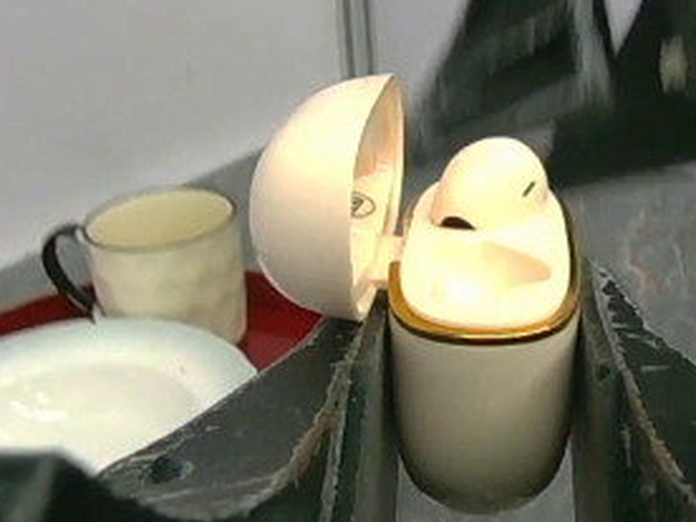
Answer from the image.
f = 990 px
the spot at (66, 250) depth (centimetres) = 79.8
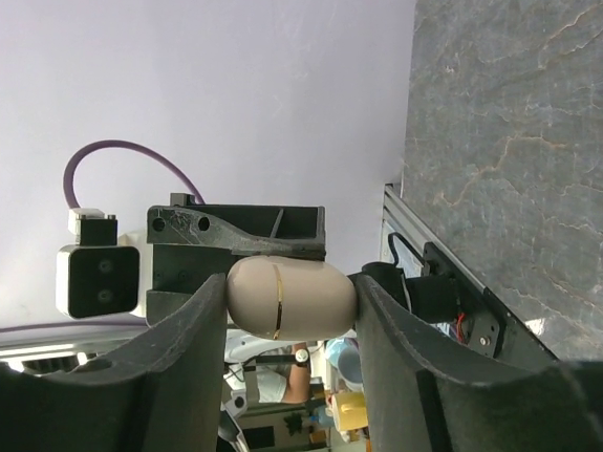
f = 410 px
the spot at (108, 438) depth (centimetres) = 5.6
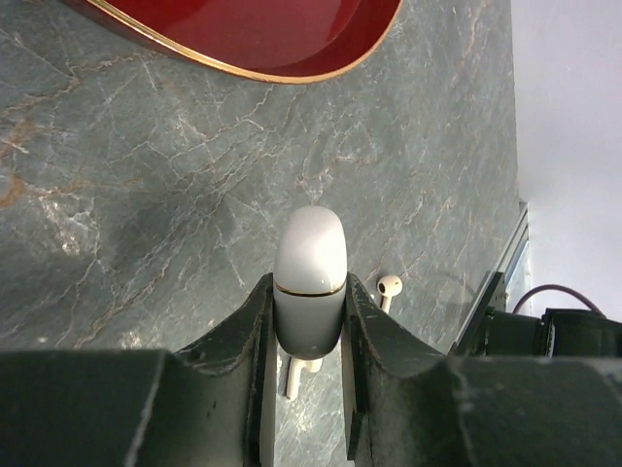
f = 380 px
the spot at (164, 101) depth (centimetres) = 14.3
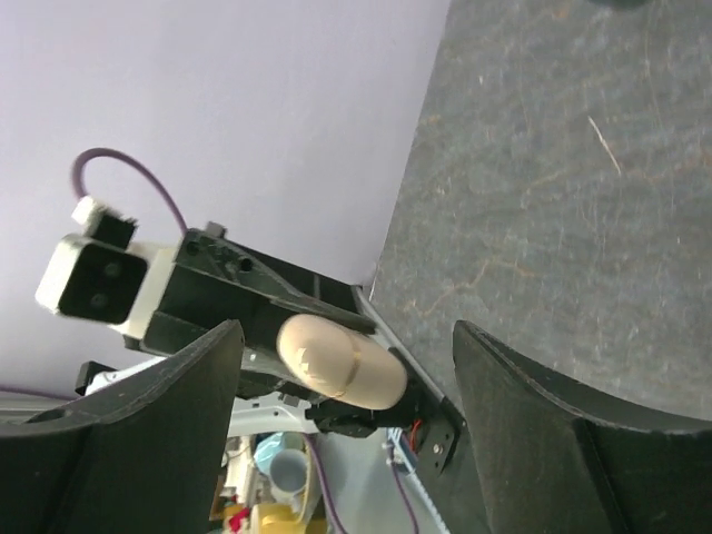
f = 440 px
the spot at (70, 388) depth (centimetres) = 75.7
